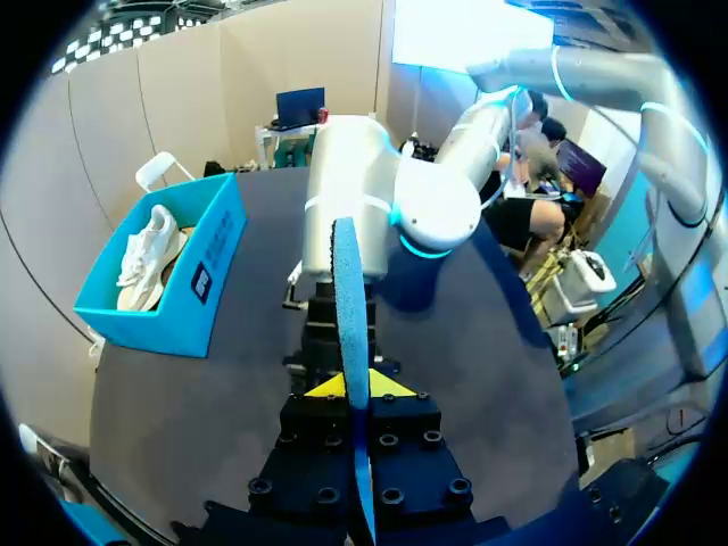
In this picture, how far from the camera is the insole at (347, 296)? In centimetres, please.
8.4 cm.
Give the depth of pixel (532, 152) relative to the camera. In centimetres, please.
116.9 cm.
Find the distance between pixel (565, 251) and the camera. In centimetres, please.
176.7 cm.
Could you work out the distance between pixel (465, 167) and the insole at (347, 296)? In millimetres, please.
328 mm.
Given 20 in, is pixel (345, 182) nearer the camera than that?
Yes.
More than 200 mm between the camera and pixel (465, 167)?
Yes.
